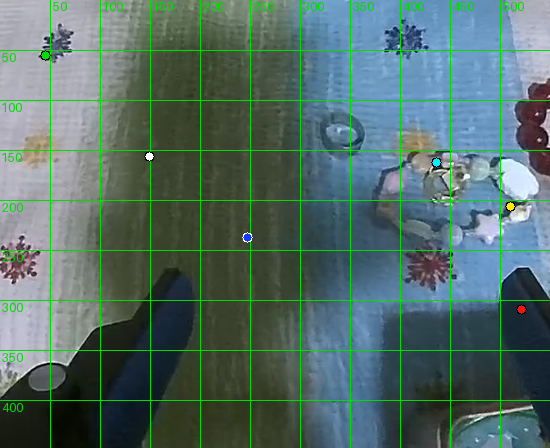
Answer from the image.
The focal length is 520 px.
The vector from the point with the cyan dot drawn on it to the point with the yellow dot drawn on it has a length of 4.0 cm.
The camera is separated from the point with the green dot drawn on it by 25.1 cm.
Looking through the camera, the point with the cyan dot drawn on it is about 22.4 cm away.
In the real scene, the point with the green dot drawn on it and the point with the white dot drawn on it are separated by 9.1 cm, point to point.
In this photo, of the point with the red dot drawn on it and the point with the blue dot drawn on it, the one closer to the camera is the point with the red dot drawn on it.
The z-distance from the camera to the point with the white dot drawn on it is 23.1 cm.
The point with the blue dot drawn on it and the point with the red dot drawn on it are 13.6 cm apart.
